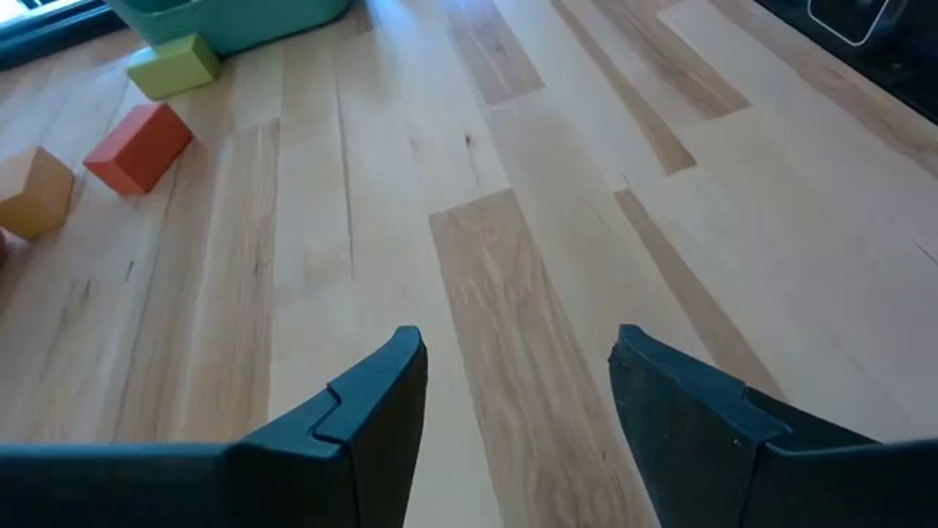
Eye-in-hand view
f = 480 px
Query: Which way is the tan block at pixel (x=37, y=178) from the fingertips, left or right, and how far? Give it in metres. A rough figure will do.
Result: Probably 0.31 m left.
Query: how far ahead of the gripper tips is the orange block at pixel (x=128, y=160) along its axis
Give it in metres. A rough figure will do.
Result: Around 0.22 m forward.
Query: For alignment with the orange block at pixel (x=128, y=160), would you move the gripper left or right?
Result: Hmm, left.
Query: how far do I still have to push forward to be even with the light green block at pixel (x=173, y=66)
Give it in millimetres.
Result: 323 mm.
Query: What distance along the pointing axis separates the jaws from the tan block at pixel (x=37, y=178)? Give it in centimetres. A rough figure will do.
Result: 23 cm in the pointing direction.
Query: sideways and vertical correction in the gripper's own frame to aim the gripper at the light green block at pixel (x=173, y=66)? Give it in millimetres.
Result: Go 258 mm left and 80 mm up.
